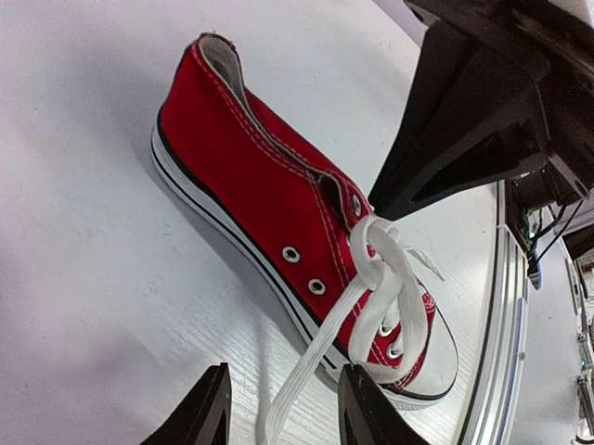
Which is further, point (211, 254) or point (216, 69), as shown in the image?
point (211, 254)

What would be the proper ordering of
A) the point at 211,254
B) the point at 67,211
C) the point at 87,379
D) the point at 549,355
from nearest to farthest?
the point at 87,379
the point at 67,211
the point at 211,254
the point at 549,355

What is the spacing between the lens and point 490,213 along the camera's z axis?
15.40 inches

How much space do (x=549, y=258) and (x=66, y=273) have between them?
2.444 feet

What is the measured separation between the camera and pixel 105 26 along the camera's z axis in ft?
0.577

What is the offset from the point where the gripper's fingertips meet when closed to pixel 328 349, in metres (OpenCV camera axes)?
(0.020, 0.017, 0.060)

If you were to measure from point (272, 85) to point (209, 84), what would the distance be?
0.128 m

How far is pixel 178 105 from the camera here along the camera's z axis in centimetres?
13.3

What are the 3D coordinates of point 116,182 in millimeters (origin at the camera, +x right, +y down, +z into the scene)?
(-91, -18, 149)

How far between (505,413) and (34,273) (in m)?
0.416

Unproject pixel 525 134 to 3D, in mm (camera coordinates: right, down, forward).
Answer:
(91, -31, 95)

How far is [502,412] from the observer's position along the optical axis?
0.238m

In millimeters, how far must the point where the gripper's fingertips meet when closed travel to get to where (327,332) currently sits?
45

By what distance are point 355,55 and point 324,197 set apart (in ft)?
0.930

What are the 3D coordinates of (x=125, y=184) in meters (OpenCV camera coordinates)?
(-0.087, -0.017, 0.152)

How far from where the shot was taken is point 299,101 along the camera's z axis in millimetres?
248

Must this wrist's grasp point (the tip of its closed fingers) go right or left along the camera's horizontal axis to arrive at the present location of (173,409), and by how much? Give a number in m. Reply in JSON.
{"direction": "left", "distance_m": 0.055}

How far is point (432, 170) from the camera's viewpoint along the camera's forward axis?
10.5cm

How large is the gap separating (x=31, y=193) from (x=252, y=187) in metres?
0.114

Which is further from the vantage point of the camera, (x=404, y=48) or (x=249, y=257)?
(x=404, y=48)

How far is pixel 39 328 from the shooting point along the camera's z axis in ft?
0.344

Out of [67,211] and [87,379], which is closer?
[87,379]

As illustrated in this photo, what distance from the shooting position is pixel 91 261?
130mm

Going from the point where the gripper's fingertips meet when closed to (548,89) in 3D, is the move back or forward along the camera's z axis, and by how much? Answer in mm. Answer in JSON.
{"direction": "back", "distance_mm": 26}

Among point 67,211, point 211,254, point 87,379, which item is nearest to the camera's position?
point 87,379

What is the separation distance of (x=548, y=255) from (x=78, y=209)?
731mm

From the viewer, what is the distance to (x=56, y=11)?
157 millimetres
